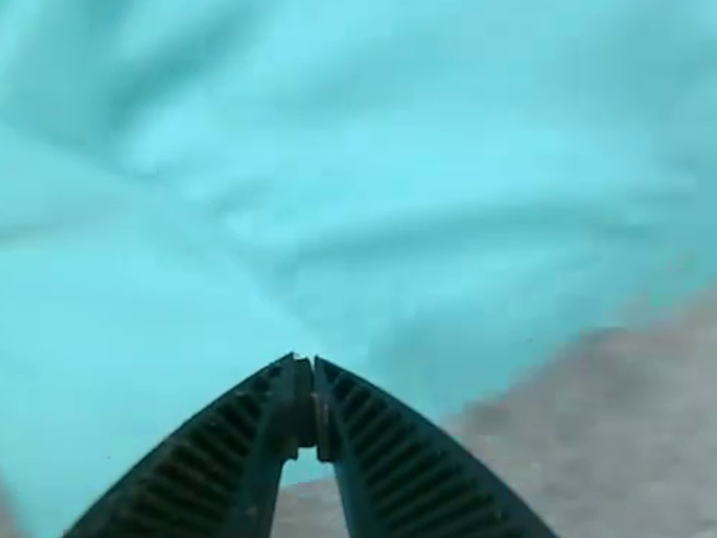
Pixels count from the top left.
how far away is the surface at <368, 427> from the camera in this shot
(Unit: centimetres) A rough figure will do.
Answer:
11 centimetres
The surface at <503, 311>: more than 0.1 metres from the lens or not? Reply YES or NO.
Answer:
YES
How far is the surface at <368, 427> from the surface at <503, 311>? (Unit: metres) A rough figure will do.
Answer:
0.10 metres
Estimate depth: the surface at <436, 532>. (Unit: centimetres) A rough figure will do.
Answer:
9 centimetres
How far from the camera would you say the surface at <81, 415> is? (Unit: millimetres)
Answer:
184 millimetres
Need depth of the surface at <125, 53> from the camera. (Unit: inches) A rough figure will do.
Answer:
6 inches
